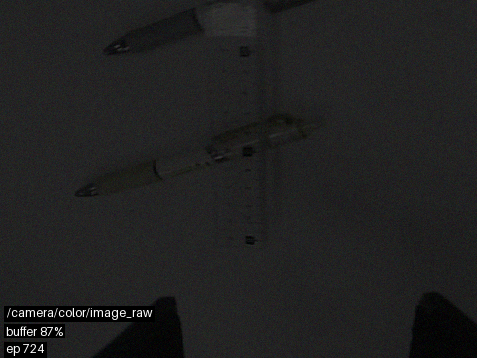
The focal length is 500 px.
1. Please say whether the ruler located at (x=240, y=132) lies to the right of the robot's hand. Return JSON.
{"value": false}
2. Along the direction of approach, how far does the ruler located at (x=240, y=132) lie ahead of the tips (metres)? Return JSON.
{"value_m": 0.15}
